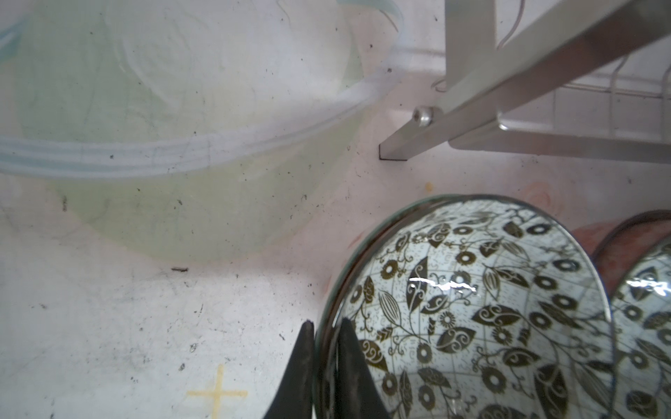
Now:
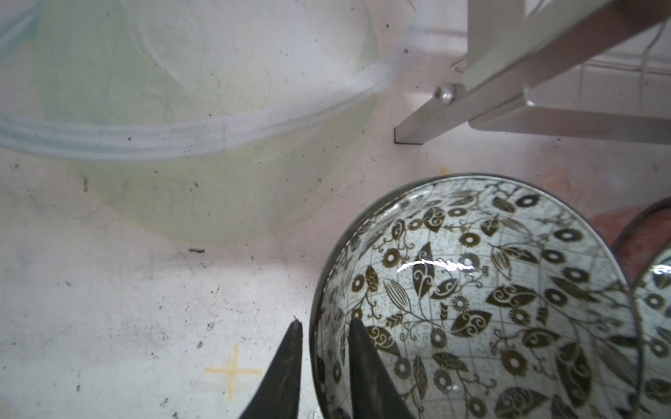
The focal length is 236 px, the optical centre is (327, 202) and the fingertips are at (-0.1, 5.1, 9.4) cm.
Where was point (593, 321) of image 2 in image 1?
[574, 345]
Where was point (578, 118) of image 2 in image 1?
[552, 139]
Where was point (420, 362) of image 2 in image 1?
[406, 378]
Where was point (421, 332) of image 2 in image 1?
[409, 346]
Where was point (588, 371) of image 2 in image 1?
[565, 392]
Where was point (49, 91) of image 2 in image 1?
[29, 109]
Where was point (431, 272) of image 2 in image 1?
[424, 286]
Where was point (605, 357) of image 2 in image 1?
[582, 380]
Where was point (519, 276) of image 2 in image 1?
[506, 297]
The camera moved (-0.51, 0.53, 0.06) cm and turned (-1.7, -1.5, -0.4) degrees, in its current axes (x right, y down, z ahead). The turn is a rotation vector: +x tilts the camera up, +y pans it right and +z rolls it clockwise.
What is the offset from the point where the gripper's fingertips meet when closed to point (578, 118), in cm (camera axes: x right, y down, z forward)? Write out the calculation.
In image 1: (552, 139)
Lens distortion: small
Corrected for the turn = (552, 139) rotated by (1.7, 1.5, 0.4) degrees = (567, 131)
Disparity in y = 131 - 118 = 13 px
Pixels from centre = 131 - 202 = -71 px
Depth = (focal length * move down - pixels from centre * move ahead) / disparity = (236 * 0.53 - (-71) * 0.06) / 13 = (125.08 - (-4.26)) / 13 = 129.34 / 13 = 9.9 cm
Right of the camera ~ 10.6 cm
Down from the camera ~ -3.3 cm
Offset = (right, down, depth) - fingertips = (10.6, -3.3, 9.9) - (-0.1, 5.1, 9.4) = (10.7, -8.4, 0.5) cm
Between the fingers? no
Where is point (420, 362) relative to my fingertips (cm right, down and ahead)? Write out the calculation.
In image 1: (406, 378)
Lens distortion: small, but non-square pixels can throw off triangulation
Estimated depth ~ 12.7 cm
Right of the camera ~ 5.1 cm
Down from the camera ~ 8.1 cm
Offset = (right, down, depth) - fingertips = (5.1, 8.1, 12.7) - (-0.1, 5.1, 9.4) = (5.2, 3.0, 3.3) cm
Between the fingers? no
